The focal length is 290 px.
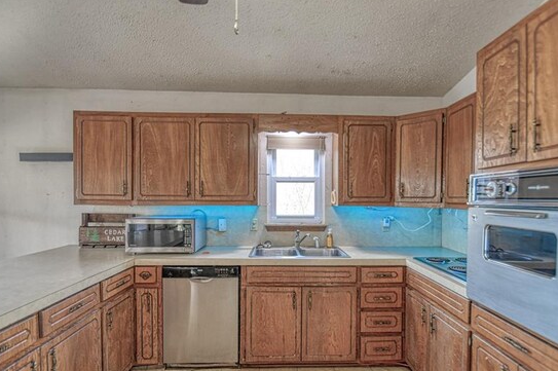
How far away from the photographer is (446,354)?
178 centimetres

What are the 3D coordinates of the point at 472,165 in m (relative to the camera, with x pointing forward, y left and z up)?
(2.06, -1.37, 0.13)

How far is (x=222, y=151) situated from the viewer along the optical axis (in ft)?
8.69

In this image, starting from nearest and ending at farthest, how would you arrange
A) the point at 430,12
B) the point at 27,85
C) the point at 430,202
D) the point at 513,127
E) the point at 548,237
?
the point at 548,237, the point at 513,127, the point at 430,12, the point at 430,202, the point at 27,85

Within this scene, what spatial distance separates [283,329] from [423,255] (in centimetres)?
138

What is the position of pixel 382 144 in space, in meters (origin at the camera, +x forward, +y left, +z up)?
(2.69, -0.96, 0.37)

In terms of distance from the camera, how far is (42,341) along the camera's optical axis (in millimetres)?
1423

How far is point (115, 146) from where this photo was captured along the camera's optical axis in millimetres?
2621

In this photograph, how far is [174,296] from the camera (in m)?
2.33

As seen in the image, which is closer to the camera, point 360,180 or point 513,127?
point 513,127

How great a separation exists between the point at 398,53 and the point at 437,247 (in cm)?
190

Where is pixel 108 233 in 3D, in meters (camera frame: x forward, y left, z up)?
(2.74, 1.60, -0.46)

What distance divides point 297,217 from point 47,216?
2.52 meters

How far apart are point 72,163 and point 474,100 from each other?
355 centimetres

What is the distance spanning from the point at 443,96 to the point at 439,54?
72 cm

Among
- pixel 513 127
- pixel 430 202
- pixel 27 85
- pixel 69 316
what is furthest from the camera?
pixel 27 85

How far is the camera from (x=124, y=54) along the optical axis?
97.3 inches

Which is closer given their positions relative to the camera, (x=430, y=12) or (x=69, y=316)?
(x=69, y=316)

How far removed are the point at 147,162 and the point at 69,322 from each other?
1399 millimetres

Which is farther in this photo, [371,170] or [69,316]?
[371,170]

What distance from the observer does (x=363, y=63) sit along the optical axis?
8.38ft

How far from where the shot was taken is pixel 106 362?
195 centimetres

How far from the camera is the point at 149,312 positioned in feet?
7.62
